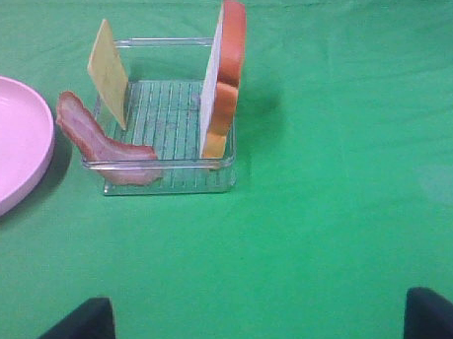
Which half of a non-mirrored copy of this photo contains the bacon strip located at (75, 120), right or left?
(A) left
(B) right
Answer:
A
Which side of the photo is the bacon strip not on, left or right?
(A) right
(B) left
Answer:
A
